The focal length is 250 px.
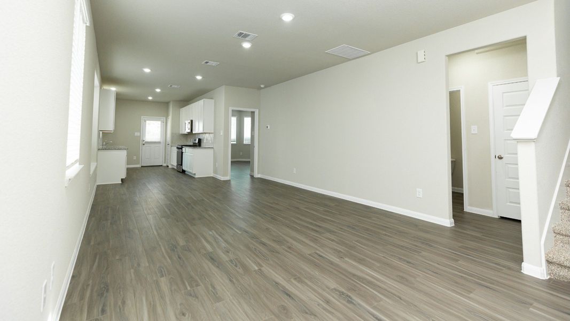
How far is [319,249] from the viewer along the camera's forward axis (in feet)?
8.53

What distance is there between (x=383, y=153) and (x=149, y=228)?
11.9 ft

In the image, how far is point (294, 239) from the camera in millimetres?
2867

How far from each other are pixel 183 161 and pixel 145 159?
2.94 metres

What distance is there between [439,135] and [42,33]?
399 cm

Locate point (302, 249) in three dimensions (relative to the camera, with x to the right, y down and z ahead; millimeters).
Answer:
(176, 914, 2598)

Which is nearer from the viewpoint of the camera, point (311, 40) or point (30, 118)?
point (30, 118)

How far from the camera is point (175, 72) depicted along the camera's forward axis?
5.79m

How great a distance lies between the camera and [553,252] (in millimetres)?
2131

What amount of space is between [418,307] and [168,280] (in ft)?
6.03

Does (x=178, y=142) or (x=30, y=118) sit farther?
(x=178, y=142)

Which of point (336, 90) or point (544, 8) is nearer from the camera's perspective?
point (544, 8)

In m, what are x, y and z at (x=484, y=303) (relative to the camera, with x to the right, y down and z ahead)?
(1.38, 0.99, 1.75)

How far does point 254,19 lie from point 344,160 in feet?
9.58

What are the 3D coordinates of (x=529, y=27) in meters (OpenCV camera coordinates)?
(2.69, -1.46, 2.79)

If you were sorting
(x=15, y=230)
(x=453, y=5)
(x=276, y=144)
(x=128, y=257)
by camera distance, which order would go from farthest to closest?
(x=276, y=144) > (x=453, y=5) > (x=128, y=257) > (x=15, y=230)

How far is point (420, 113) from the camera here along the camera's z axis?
3725 mm

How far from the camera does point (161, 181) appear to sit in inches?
267

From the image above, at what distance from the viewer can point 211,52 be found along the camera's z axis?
4461 mm

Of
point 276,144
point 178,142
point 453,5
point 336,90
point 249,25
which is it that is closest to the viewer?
point 453,5

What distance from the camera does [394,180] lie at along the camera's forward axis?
4078 mm

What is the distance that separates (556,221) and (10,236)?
371cm

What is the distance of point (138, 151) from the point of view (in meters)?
10.0
